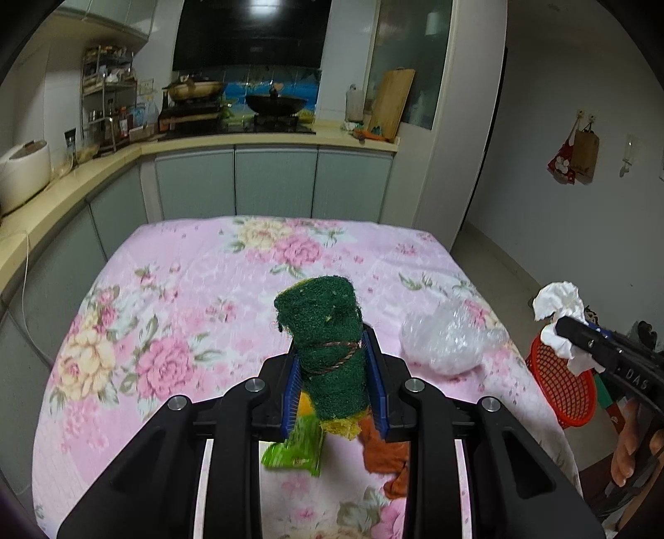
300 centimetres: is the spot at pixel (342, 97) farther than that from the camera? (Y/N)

N

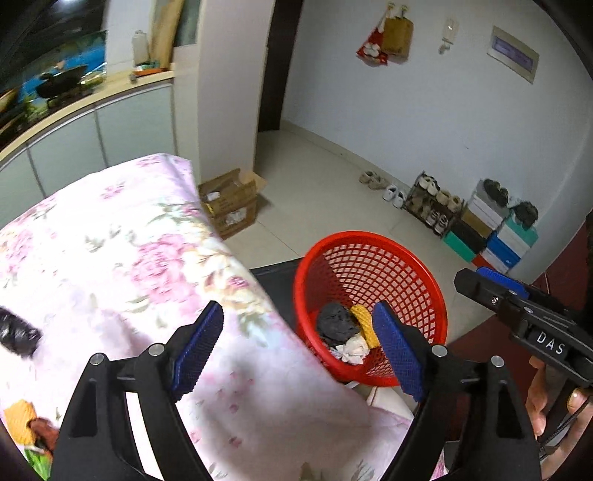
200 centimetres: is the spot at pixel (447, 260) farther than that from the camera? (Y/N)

N

